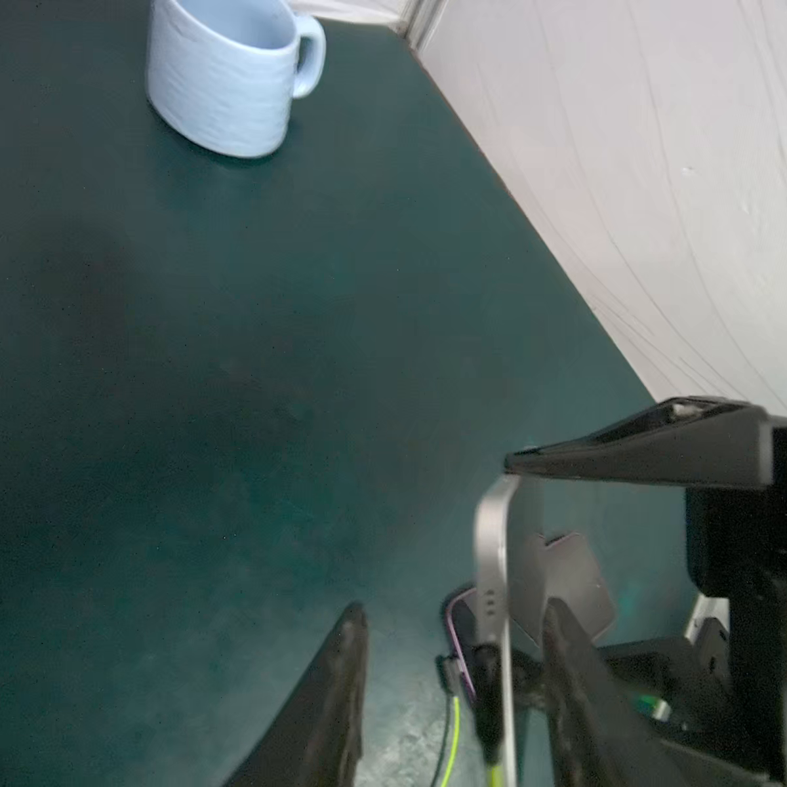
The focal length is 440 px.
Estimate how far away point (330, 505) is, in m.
0.29
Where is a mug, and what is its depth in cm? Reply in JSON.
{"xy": [226, 69], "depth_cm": 30.3}
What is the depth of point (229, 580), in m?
0.24
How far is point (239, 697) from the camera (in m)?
0.23
